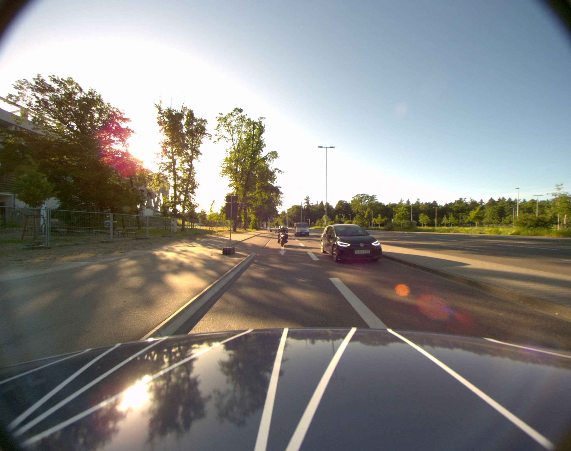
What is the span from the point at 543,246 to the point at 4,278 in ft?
82.5

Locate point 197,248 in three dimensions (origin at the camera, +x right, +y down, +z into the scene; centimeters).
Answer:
(-587, 135, 1327)

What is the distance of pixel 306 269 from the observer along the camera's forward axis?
765 centimetres

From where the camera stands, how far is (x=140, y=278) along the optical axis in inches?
232

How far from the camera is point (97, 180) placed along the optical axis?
23.3 meters

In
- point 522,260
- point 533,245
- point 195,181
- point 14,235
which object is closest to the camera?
point 522,260

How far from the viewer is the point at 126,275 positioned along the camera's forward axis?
20.2ft

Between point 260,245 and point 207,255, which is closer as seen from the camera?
point 207,255

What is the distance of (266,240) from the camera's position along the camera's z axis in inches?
896

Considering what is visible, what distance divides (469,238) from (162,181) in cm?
3672

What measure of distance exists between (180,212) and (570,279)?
110ft

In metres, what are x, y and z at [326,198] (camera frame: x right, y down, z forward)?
(5.45, -4.03, 27.48)

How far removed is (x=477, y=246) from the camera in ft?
42.7

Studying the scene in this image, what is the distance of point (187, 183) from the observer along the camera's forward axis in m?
28.7

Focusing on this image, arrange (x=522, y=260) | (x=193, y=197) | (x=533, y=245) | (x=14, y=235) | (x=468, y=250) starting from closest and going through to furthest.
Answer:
(x=522, y=260)
(x=468, y=250)
(x=533, y=245)
(x=14, y=235)
(x=193, y=197)

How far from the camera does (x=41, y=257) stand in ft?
27.8

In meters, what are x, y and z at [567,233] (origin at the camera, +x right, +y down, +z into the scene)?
(25.47, 0.49, 18.19)

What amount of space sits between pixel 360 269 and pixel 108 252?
40.0 ft

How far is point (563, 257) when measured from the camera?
8.85 metres

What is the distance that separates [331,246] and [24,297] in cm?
864

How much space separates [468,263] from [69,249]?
735 inches

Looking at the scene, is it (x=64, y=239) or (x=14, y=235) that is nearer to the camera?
(x=64, y=239)

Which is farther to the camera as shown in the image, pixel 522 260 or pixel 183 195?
pixel 183 195
